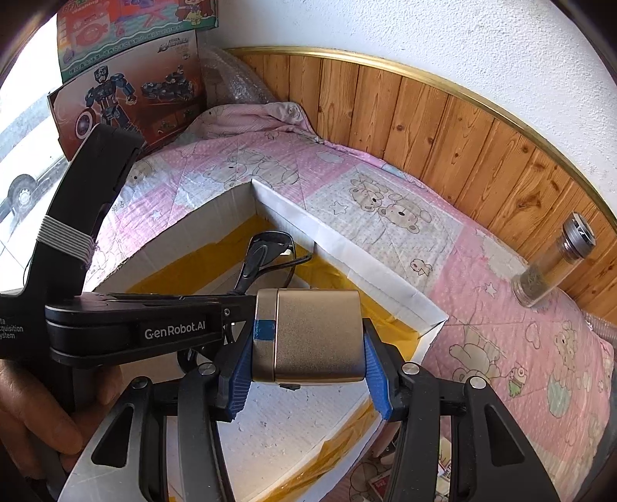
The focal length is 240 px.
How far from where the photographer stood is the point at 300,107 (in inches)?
19.51

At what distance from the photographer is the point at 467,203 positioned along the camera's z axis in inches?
15.61

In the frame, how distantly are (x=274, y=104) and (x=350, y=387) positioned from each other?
1.952 feet

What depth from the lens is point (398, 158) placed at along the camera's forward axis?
44.0 centimetres

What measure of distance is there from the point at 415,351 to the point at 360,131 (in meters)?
0.457

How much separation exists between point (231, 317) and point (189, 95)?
0.700 m

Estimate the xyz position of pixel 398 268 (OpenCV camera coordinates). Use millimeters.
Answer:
(128, 9, 321)

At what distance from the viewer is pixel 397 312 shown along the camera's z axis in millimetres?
189

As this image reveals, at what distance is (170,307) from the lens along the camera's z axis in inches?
3.19

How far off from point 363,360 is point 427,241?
0.315m

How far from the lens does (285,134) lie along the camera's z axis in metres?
0.520

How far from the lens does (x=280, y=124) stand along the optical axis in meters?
0.519

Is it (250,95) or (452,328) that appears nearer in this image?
(452,328)

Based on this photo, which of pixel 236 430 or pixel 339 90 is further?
pixel 339 90

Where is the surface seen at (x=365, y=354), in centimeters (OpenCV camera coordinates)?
(2.6, 4.1, 10.0)

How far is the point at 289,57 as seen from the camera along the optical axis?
1.324ft

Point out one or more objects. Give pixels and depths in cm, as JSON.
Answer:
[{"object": "tin", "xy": [316, 336], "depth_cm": 10.4}]

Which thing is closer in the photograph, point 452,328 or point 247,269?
point 247,269
